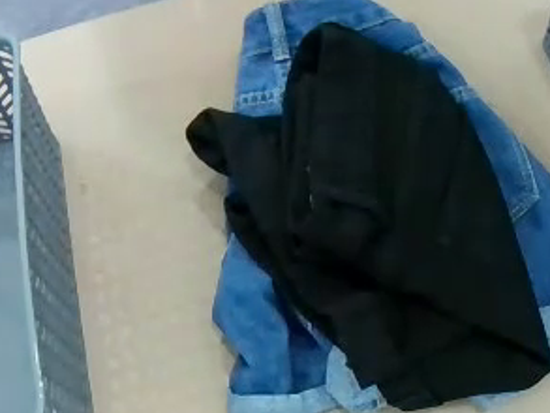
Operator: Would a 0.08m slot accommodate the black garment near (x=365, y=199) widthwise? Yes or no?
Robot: No.
